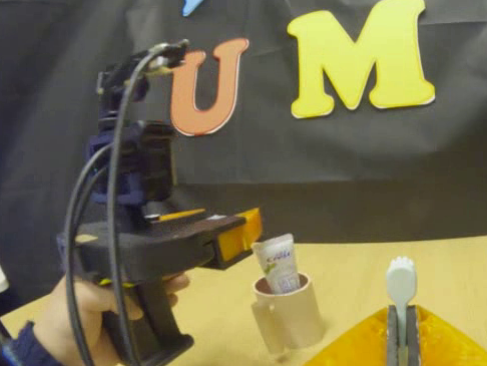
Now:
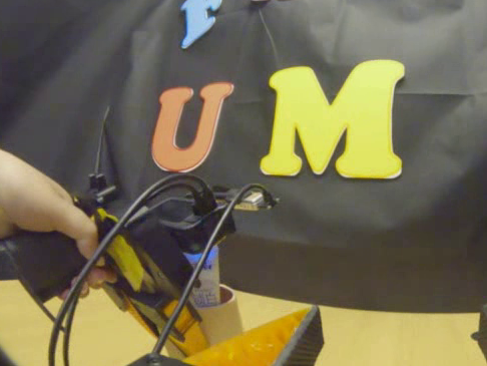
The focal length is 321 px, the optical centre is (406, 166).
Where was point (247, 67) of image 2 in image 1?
[258, 21]
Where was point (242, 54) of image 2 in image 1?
[252, 10]
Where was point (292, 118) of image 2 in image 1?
[317, 60]
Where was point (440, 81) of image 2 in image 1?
[460, 11]
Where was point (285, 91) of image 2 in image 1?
[305, 36]
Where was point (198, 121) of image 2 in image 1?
[217, 80]
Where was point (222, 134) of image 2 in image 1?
[246, 88]
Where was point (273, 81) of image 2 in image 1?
[291, 28]
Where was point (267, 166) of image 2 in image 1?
[298, 110]
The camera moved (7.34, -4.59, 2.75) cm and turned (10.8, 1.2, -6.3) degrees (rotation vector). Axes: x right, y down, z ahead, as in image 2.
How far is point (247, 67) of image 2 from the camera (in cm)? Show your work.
In image 1: (258, 21)
Lens distortion: too large to triangulate
Depth by eye ≈ 82.6 cm
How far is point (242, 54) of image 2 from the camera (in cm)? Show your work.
In image 1: (252, 10)
Lens distortion: too large to triangulate
Depth by eye ≈ 83.9 cm
